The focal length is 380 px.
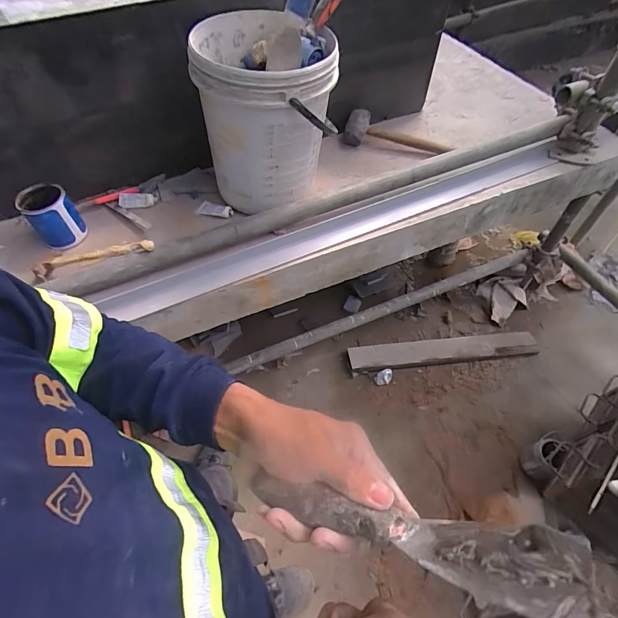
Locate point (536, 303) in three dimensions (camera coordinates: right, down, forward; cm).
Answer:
(100.4, -2.4, 171.8)

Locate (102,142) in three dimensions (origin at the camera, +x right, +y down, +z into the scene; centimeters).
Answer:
(-55.0, -44.5, 98.7)

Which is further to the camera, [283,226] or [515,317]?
[515,317]

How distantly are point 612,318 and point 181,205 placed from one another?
68.36 inches

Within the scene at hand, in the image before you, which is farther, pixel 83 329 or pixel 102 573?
pixel 83 329

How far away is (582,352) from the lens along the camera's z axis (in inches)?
61.31

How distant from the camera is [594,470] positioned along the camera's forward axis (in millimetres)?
1010

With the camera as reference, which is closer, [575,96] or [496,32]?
[575,96]

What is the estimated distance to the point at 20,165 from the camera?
99.9 cm

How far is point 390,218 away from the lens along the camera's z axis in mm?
954

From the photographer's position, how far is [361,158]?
1144 mm

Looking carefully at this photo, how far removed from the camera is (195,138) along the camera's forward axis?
97.9cm

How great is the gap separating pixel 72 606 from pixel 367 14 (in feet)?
4.31

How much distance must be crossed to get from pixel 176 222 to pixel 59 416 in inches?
31.68

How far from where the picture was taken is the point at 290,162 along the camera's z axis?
0.85 meters

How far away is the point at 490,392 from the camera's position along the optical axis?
59.07 inches

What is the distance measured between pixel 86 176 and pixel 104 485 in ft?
3.56

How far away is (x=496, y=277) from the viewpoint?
1.74 metres

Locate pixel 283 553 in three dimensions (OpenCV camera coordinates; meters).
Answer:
(-0.083, 0.773, 1.233)

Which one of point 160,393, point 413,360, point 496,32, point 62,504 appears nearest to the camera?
point 62,504

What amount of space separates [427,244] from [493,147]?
0.30m

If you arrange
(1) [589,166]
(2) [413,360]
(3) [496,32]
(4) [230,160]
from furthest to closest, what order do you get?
(3) [496,32] → (2) [413,360] → (1) [589,166] → (4) [230,160]

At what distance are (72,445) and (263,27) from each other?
3.104ft
